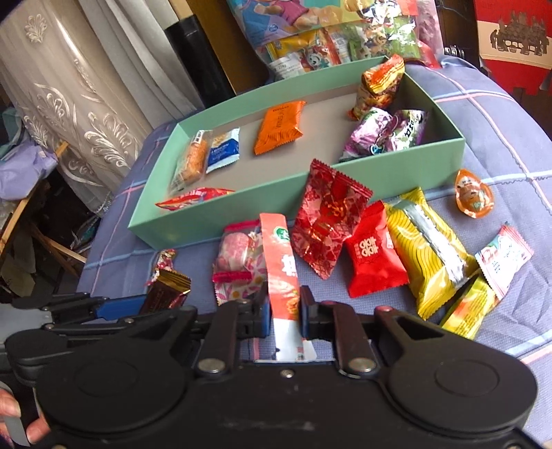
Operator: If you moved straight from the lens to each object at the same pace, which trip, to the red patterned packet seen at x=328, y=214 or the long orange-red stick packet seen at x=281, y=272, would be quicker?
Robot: the long orange-red stick packet
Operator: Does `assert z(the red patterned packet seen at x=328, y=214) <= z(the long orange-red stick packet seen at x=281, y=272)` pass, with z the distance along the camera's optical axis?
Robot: no
